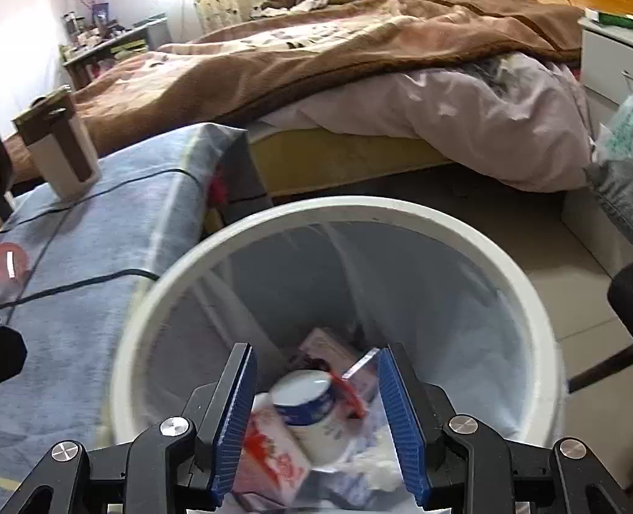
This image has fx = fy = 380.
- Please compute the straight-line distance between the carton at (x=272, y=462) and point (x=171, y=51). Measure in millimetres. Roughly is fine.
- 1933 mm
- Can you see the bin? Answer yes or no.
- Yes
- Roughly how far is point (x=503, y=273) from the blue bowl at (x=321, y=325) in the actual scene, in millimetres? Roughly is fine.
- Not visible
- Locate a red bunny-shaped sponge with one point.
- No red bunny-shaped sponge in view
